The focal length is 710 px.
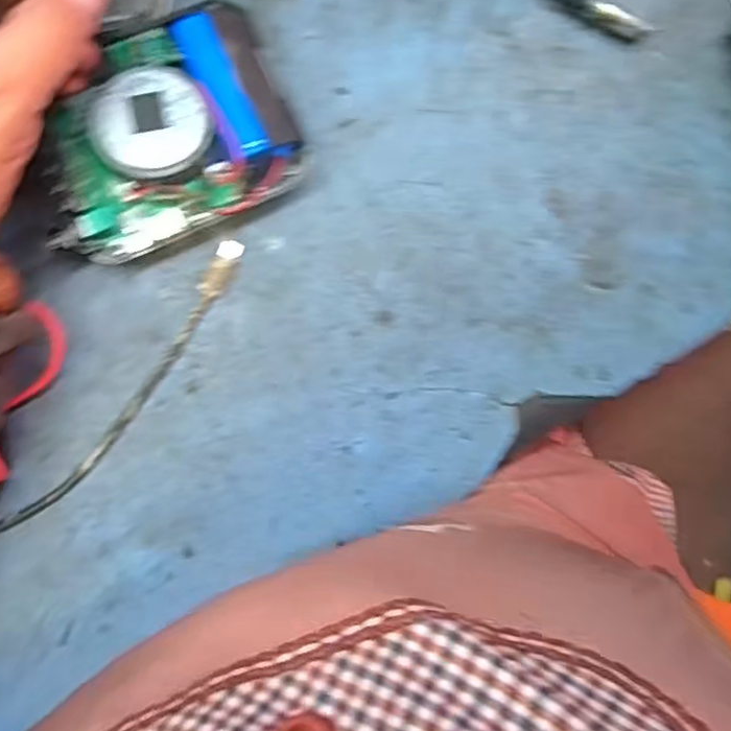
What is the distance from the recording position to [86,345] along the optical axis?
1.058 ft

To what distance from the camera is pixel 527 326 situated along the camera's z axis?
0.35 metres

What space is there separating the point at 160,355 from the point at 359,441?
0.331ft

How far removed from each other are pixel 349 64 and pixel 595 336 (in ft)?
0.60

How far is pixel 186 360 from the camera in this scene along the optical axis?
0.33m

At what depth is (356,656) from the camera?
221 millimetres

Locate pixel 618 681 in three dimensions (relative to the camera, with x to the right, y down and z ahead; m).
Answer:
(0.071, 0.086, 0.222)

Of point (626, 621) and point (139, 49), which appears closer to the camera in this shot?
point (626, 621)

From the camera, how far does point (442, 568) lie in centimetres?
27.4

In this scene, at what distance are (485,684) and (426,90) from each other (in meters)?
0.26

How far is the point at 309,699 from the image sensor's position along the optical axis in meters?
0.21

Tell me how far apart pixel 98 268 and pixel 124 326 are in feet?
0.10

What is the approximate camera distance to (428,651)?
0.717ft

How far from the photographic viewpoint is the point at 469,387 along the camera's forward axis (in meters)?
0.35

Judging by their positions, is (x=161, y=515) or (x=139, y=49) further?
(x=161, y=515)

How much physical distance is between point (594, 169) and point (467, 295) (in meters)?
0.09

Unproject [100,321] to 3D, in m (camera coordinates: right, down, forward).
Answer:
(-0.124, -0.023, 0.323)

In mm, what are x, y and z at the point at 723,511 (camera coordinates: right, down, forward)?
(606, 231, 1305)

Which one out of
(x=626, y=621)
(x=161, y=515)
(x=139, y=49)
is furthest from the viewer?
(x=161, y=515)

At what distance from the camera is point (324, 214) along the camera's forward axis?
0.34m

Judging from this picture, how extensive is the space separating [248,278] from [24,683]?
199 mm

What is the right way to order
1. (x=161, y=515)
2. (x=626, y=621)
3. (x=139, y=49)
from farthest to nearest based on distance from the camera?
(x=161, y=515) > (x=139, y=49) > (x=626, y=621)
